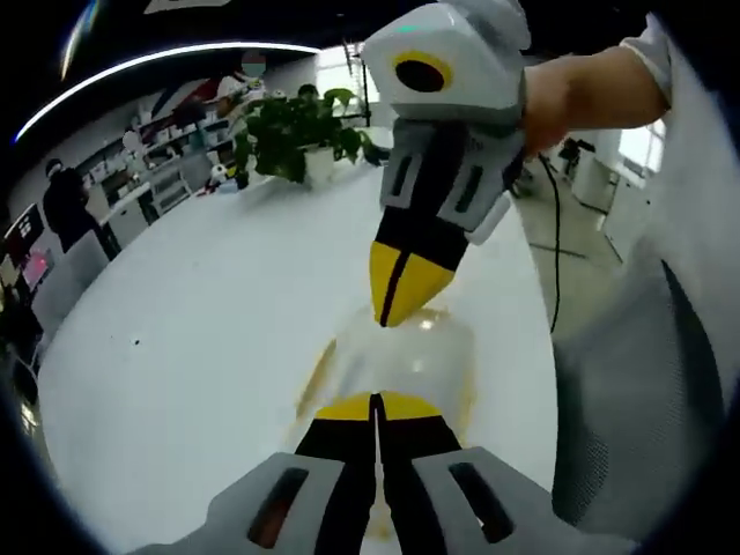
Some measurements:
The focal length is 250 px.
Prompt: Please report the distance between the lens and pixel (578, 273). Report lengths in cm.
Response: Roughly 148.9 centimeters.

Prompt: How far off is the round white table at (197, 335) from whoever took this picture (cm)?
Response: Roughly 27.4 centimeters.

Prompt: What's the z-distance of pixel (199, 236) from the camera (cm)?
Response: Roughly 49.5 centimeters.

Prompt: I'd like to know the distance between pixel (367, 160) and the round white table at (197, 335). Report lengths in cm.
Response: Roughly 72.5 centimeters.

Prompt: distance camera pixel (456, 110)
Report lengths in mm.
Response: Roughly 102 millimeters.

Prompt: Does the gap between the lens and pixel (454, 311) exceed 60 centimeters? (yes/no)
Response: No.

